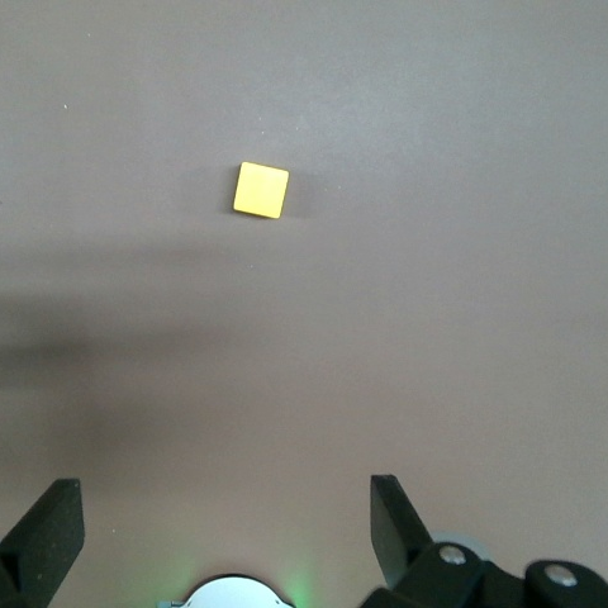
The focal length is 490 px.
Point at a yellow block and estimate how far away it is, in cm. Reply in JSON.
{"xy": [262, 184], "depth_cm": 51.4}
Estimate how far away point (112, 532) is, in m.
0.673
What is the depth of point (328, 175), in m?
0.558
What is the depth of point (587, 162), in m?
0.556
